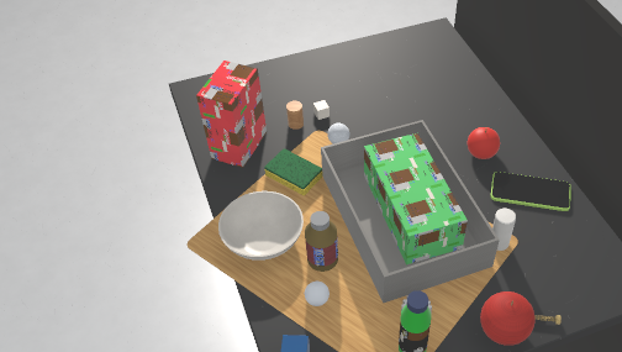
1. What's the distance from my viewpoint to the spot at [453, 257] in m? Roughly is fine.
1.1 meters.
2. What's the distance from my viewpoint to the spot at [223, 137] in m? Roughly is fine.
1.3 meters.
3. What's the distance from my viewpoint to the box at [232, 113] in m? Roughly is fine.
1.2 meters.
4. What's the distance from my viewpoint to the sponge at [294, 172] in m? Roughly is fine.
1.3 meters.
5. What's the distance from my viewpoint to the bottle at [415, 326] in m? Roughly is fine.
1.0 meters.
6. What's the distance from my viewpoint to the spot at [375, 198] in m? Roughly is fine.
1.3 meters.
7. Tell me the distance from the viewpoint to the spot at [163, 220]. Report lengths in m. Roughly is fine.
2.1 meters.
